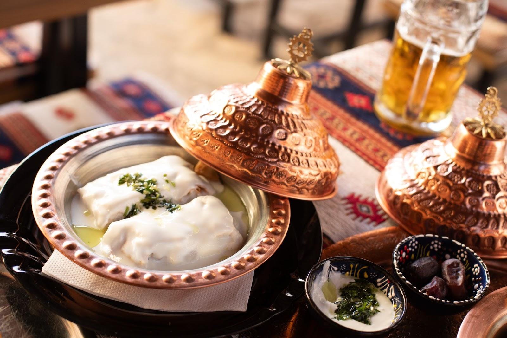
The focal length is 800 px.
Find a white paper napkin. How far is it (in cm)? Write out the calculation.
Position in the image: (153, 295)
Edges: (42, 271), (247, 302)
Span in the image = √((247 - 42)² + (302 - 271)²) = 207 px
Physical span ≈ 16.0 cm
Depth = focal length × physical span / span in the image = 800 × 16.0 / 207 = 61.8 cm
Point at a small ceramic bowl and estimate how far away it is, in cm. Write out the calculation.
Position in the image: (362, 274)
Edges: (305, 280), (406, 303)
Span in the image = √((406 - 305)² + (303 - 280)²) = 104 px
Physical span ≈ 8.2 cm
Depth = focal length × physical span / span in the image = 800 × 8.2 / 104 = 63.1 cm
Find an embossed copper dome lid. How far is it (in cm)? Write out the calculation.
Position in the image: (263, 130)
Edges: (189, 100), (338, 162)
Span in the image = √((338 - 189)² + (162 - 100)²) = 161 px
Physical span ≈ 14.3 cm
Depth = focal length × physical span / span in the image = 800 × 14.3 / 161 = 71.1 cm
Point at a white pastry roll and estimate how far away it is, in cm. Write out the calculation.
Position in the image: (175, 236)
Edges: (96, 247), (240, 226)
Span in the image = √((240 - 96)² + (247 - 226)²) = 146 px
Physical span ≈ 11.8 cm
Depth = focal length × physical span / span in the image = 800 × 11.8 / 146 = 64.7 cm
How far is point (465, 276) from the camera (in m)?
0.67
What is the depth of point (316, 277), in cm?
63.8
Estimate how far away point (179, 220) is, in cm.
65.9
